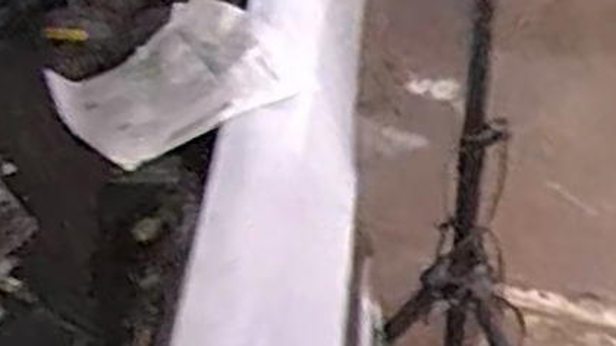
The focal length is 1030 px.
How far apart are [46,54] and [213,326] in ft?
2.289

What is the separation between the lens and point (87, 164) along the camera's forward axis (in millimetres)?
1314

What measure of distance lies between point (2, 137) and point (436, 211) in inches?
45.91

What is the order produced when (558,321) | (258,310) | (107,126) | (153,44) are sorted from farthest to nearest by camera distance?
(558,321), (153,44), (107,126), (258,310)

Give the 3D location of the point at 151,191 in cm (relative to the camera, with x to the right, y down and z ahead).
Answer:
(-19.6, 2.3, 128.7)

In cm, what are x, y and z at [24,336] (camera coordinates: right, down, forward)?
(-32.9, 19.1, 117.1)

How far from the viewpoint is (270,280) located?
3.999 ft

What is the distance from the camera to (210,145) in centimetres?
128.6

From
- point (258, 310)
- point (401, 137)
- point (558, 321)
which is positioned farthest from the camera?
point (401, 137)

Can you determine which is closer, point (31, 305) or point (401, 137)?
point (31, 305)

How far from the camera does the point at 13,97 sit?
1350mm

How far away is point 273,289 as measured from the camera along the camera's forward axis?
1.212m

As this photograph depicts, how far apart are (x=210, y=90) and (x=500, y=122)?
0.503m

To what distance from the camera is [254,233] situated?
4.058ft

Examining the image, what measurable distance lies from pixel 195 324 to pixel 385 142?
1849 mm

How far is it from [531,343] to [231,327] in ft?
3.723

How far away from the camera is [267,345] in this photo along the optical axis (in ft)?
3.810

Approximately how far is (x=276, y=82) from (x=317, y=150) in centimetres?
10.6

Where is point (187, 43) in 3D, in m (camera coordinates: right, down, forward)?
(-0.180, -0.194, 1.528)

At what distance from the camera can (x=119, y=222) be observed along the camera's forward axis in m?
1.282

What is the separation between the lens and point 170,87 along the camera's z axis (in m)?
1.416

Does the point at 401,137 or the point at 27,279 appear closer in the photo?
the point at 27,279

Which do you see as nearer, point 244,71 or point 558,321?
point 244,71
